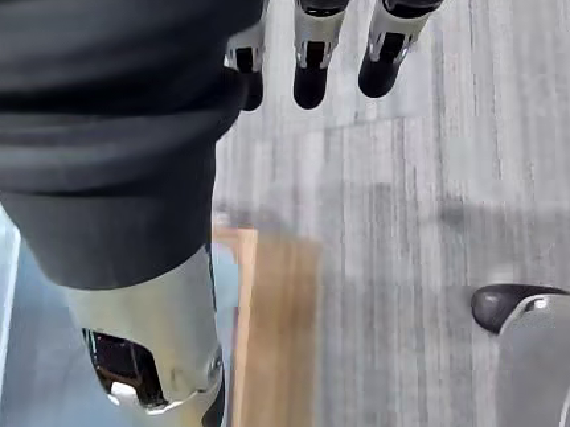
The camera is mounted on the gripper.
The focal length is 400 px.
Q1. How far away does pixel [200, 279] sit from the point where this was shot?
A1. ~8.3 cm

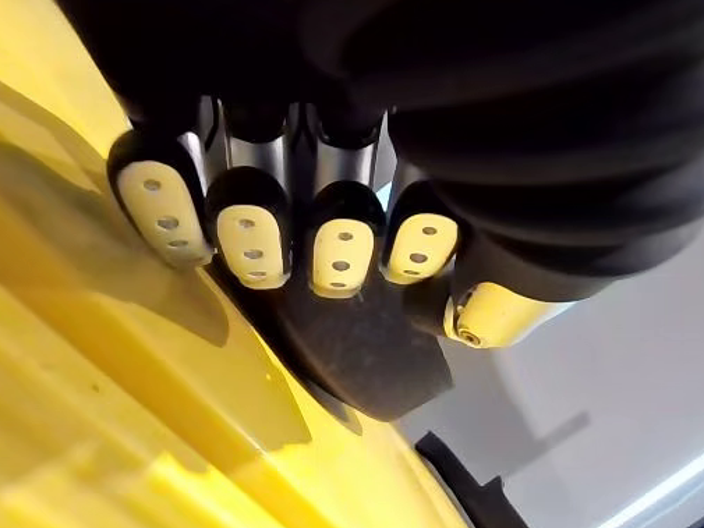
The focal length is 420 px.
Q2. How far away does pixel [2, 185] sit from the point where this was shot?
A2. ~9.2 cm

